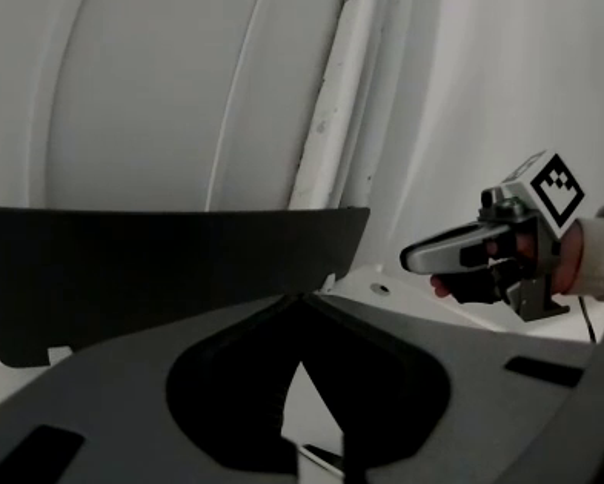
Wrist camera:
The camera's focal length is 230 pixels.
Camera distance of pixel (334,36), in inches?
Depth: 16.9in.
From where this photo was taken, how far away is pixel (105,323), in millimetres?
About 252mm from the camera.
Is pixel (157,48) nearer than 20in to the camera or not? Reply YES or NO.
YES
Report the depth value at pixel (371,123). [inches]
Its depth is about 22.7in.
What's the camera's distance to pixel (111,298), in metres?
Estimated at 0.245m.
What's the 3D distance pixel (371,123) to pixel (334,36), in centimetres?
Around 25.8cm.
